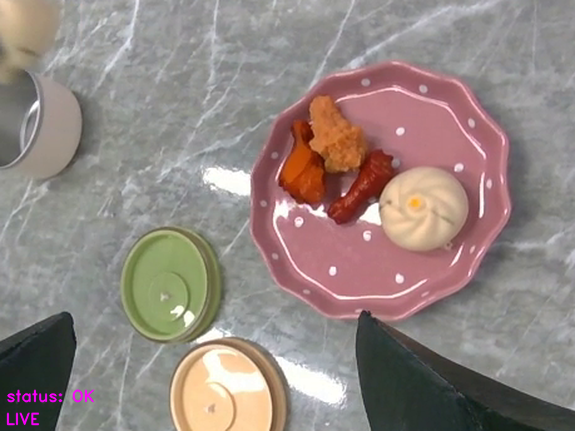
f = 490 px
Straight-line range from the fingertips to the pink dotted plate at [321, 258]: 262 mm.
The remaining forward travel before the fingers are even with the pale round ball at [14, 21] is 186 mm.
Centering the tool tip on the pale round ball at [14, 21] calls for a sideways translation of 112 mm to the left.
